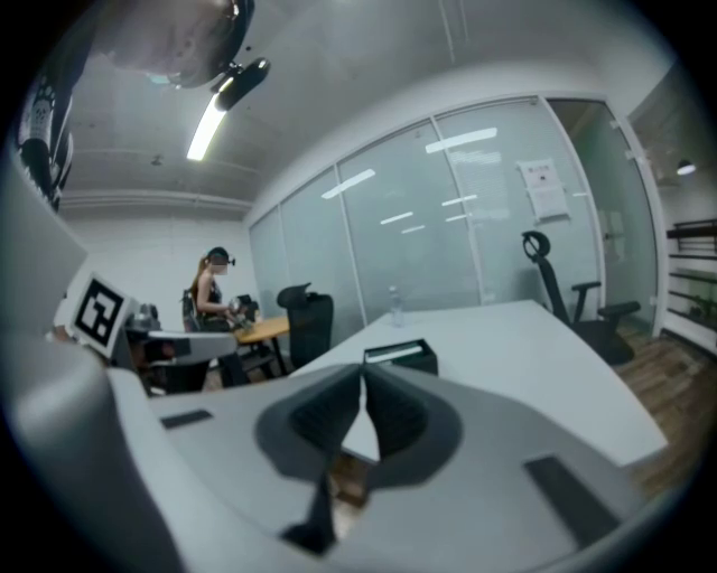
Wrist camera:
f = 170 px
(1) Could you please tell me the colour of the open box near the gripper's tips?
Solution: The open box is black.
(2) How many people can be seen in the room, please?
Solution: One person
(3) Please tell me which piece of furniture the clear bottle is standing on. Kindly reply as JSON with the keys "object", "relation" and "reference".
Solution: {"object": "clear bottle", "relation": "on", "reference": "table"}
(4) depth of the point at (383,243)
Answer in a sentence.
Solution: It's 5.0 ft away.
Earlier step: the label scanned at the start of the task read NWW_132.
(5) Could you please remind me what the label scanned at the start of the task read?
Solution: NWW_132
